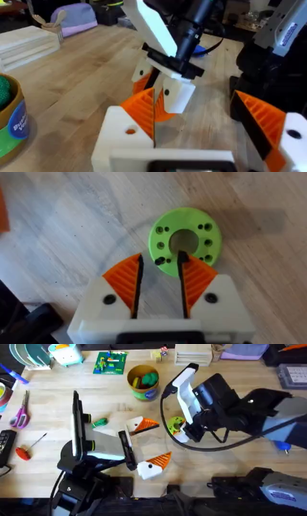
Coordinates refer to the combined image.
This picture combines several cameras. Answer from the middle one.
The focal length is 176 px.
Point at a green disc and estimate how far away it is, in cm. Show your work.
Location: (184, 241)
Opposite edges: (149, 251), (218, 228)
Apparent span = sqrt((218 - 149)**2 + (251 - 228)**2) = 73 px
True span ~ 9.1 cm
Distance from the camera = focal length * true span / apparent span = 176 * 9.1 / 73 = 21.9 cm
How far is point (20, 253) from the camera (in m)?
0.269
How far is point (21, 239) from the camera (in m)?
0.265
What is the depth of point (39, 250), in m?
0.265
